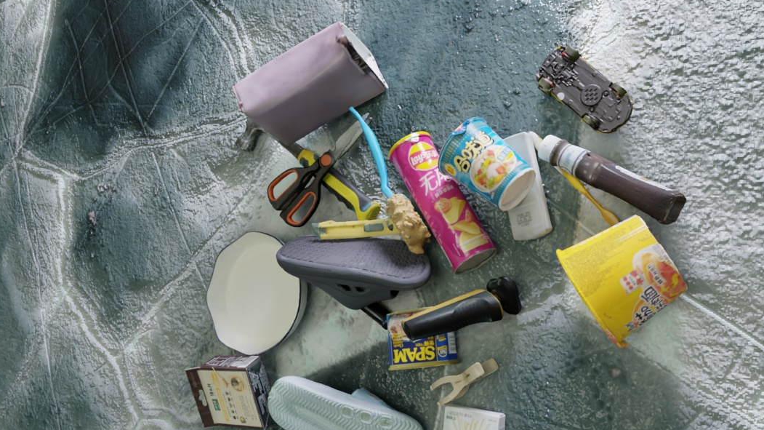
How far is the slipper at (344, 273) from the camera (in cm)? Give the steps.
Opposite edges: (278, 263), (431, 268)
Real size across the view: about 23.5 cm
Size in the image = sqrt((431 - 278)^2 + (268 - 263)^2) = 153 px
Focal length: about 670 px
Depth = focal length * real size / size in the image = 670 * 23.5 / 153 = 102.9 cm
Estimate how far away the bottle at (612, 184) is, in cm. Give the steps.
Opposite edges: (540, 143), (680, 213)
Real size across the view: about 20.2 cm
Size in the image = sqrt((680 - 540)^2 + (213 - 143)^2) = 157 px
Depth = focal length * real size / size in the image = 670 * 20.2 / 157 = 86.2 cm
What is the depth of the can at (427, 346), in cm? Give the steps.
Opposite edges: (388, 339), (456, 339)
Real size across the view: about 9.9 cm
Size in the image = 456 - 388 = 68 px
Depth = focal length * real size / size in the image = 670 * 9.9 / 68 = 97.5 cm
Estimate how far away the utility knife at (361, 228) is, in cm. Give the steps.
Opposite edges: (313, 231), (396, 227)
Real size across the view: about 12.8 cm
Size in the image = sqrt((396 - 313)^2 + (231 - 227)^2) = 83 px
Depth = focal length * real size / size in the image = 670 * 12.8 / 83 = 103.3 cm
